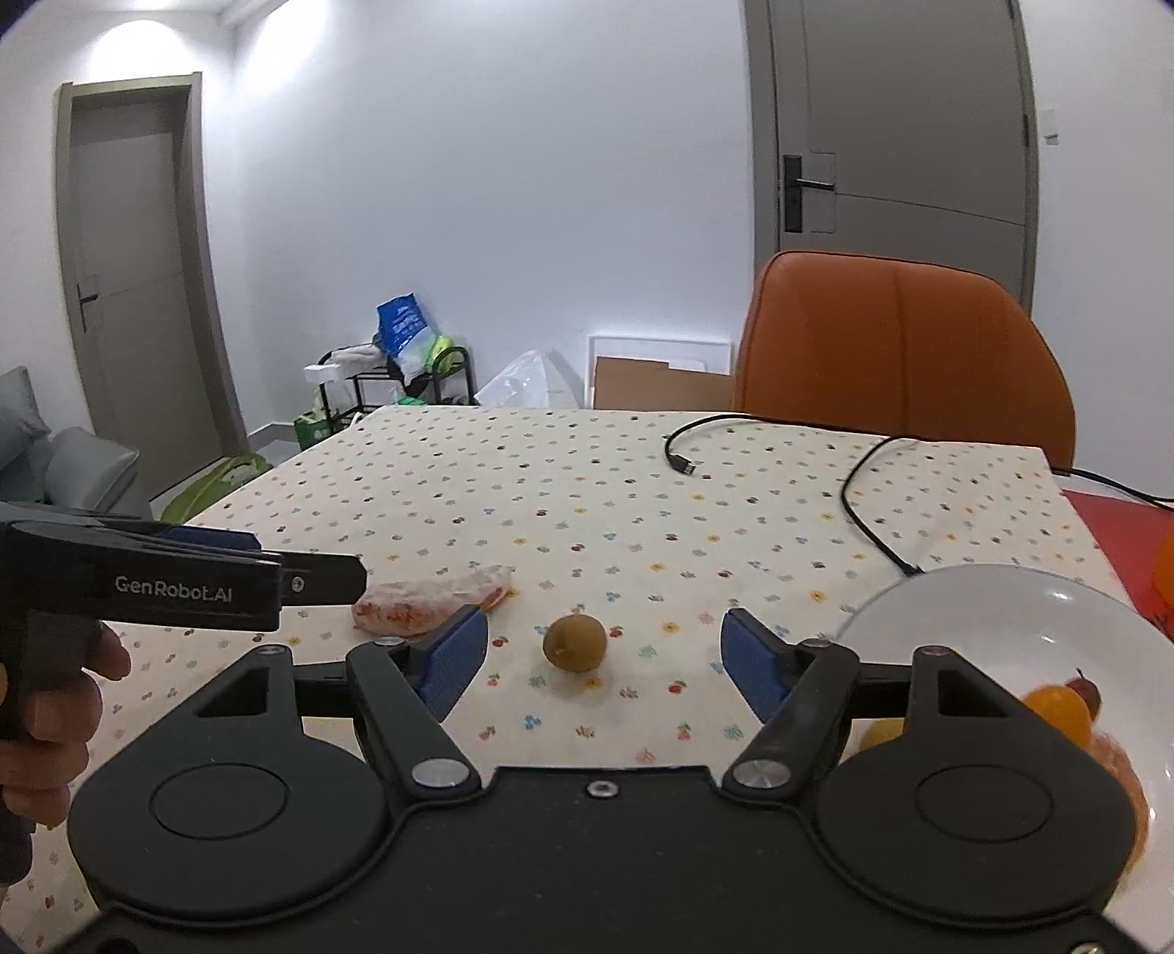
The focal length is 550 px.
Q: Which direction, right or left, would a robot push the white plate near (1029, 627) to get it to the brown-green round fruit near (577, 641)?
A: Left
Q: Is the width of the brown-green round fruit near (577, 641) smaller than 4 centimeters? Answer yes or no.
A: Yes
